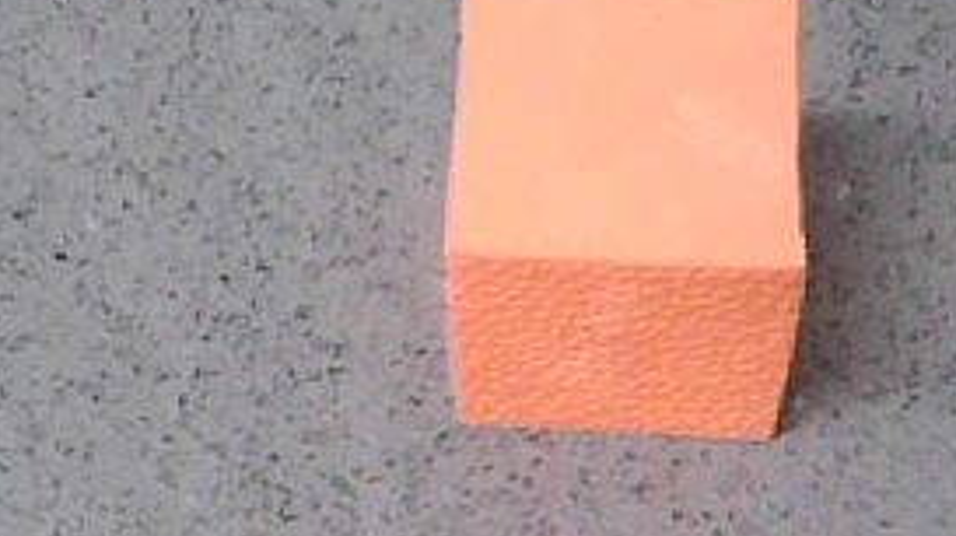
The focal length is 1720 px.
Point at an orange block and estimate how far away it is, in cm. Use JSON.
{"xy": [621, 183], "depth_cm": 28.0}
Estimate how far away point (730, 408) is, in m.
0.312
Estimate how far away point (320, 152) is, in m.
0.361
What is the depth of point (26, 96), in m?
0.370
